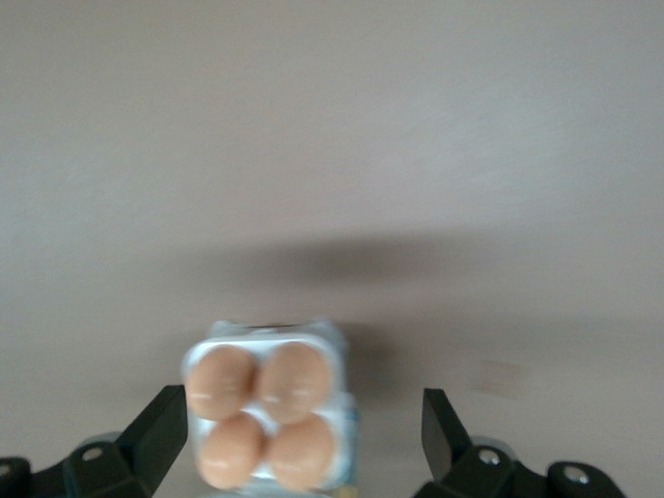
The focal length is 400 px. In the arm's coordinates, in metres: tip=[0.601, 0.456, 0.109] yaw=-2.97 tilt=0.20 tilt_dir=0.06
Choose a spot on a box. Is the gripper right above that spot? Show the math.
Box: at (342, 358)
Going straight down, the gripper lands at: (349, 322)
Gap right in the picture ≈ -0.004 m
Gap up in the picture ≈ -0.024 m
Picture right, in the arm's axes = (cos(yaw), sin(yaw)) = (cos(-2.97), sin(-2.97)) = (-0.985, -0.171)
Picture up, in the arm's axes = (-sin(yaw), cos(yaw)) = (0.171, -0.985)
Move = gap right * picture right + gap up * picture up = -0.004 * (-0.985, -0.171) + (-0.024) * (0.171, -0.985) = (0.000, 0.024) m
Goal = tip + move = (0.601, 0.456) + (0.000, 0.024) = (0.601, 0.480) m
Distance to move = sqrt(0.000^2 + 0.024^2) = 0.024 m
Lined up (within 0.02 m)? 0.024 >= 0.02, so no
